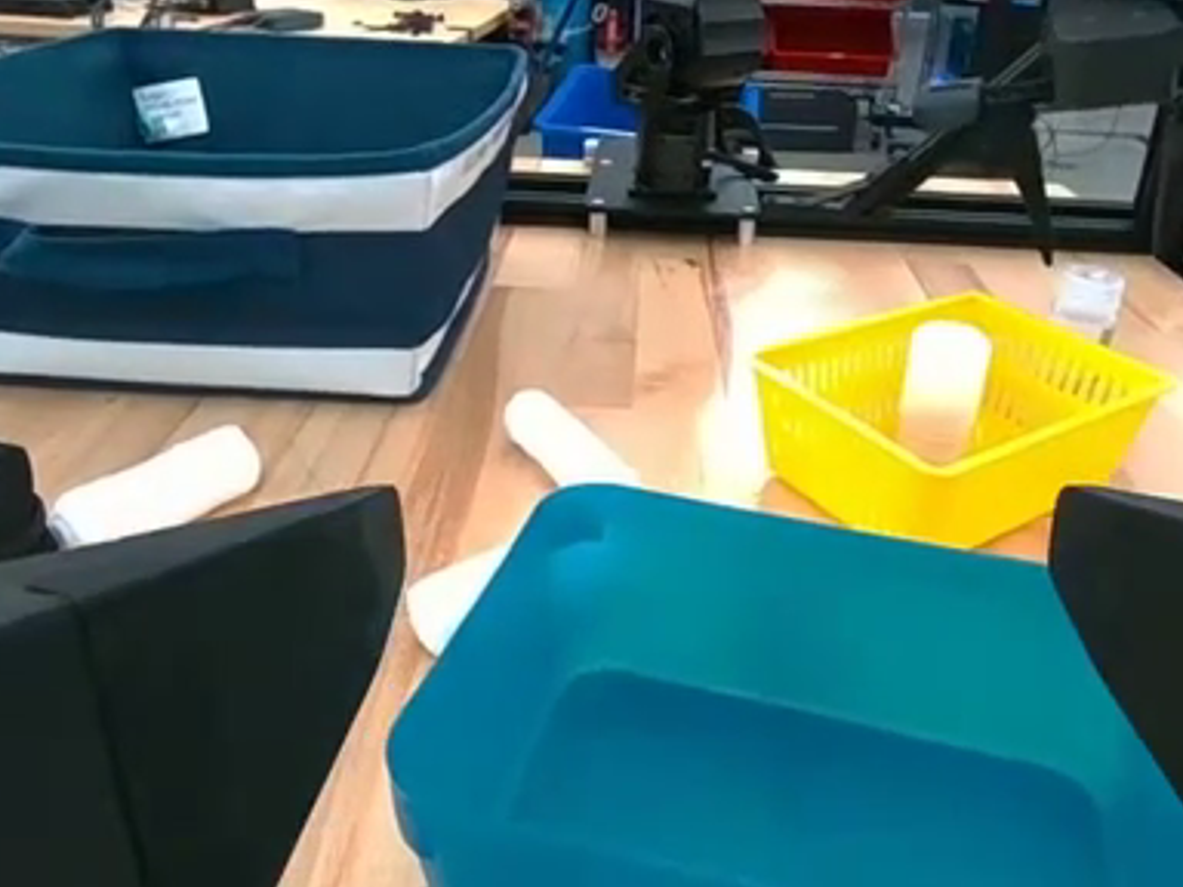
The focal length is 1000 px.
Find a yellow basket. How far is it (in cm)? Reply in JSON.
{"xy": [857, 466], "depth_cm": 38.0}
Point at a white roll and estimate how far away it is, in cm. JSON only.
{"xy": [152, 497], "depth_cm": 38.2}
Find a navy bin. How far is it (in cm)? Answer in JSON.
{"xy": [254, 254], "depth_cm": 41.8}
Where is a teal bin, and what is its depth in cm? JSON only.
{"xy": [759, 712], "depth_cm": 31.3}
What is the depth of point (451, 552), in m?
0.383
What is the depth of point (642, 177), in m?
0.725
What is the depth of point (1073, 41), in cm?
43.8
